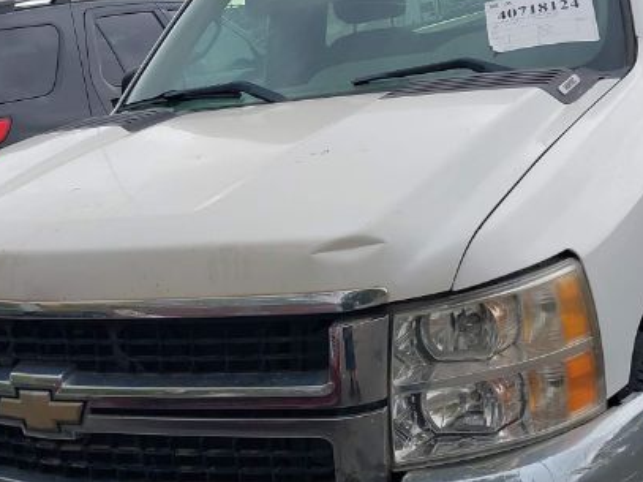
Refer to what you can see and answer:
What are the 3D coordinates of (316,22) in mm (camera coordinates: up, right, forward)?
(723, -19, 3621)

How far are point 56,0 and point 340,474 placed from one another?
482cm

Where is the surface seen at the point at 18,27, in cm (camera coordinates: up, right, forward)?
(117, -167, 585)

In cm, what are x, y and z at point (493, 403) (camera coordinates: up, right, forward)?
(-31, 33, 206)

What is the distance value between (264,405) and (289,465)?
0.51 feet

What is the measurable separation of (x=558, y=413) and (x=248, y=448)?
0.61 metres

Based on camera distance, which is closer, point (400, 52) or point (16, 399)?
point (16, 399)

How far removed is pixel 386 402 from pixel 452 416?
0.44ft

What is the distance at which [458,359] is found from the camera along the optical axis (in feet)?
6.71

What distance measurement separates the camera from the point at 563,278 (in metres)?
2.11

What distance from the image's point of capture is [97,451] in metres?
2.26

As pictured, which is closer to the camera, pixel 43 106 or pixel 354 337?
pixel 354 337

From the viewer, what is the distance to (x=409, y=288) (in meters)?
1.98

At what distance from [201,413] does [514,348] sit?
0.62 m

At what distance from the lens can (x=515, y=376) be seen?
206 cm

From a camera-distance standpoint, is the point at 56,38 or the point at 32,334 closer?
the point at 32,334

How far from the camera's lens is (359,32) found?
3.51 meters

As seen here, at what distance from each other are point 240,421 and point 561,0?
1755 mm

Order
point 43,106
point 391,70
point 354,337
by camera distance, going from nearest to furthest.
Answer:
point 354,337 → point 391,70 → point 43,106

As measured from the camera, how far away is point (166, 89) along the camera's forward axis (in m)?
3.80

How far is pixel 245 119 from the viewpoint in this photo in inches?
122

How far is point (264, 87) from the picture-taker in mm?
3448

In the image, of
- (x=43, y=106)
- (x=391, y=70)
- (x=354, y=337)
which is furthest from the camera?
(x=43, y=106)
